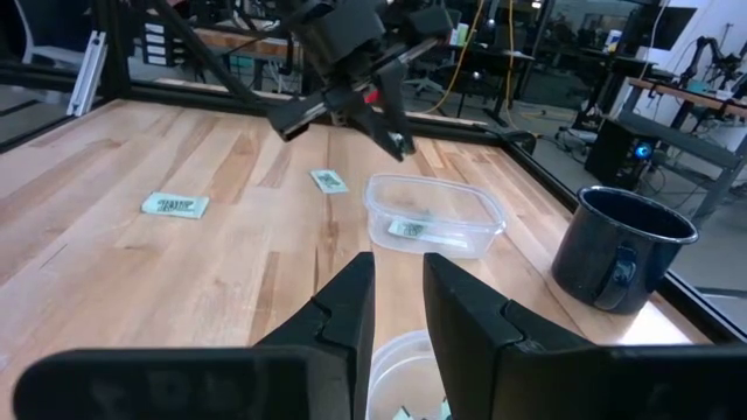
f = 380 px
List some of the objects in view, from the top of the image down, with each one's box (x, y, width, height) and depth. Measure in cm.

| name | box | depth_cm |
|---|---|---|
| black computer tower | [585, 118, 74, 72] | 310.0 |
| clear plastic container | [364, 175, 141, 83] | 50.6 |
| dark blue mug | [552, 187, 146, 127] | 32.3 |
| clear plastic container | [366, 330, 79, 90] | 26.0 |

